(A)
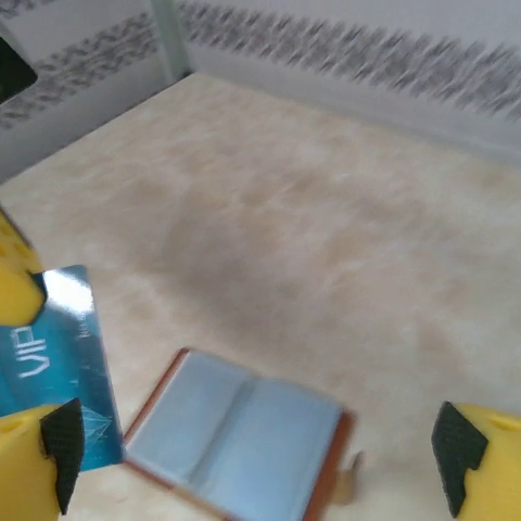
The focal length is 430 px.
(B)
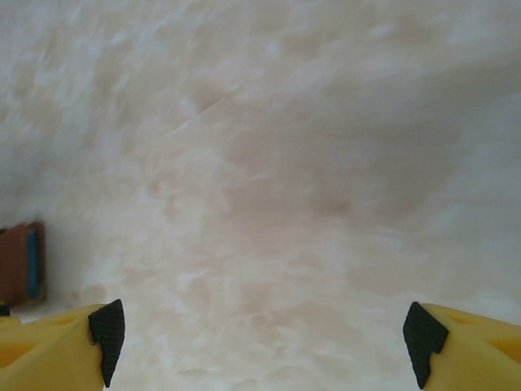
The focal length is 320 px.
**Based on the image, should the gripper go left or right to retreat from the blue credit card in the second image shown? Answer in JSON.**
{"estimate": "right"}

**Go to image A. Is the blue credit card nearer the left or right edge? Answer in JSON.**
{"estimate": "left"}

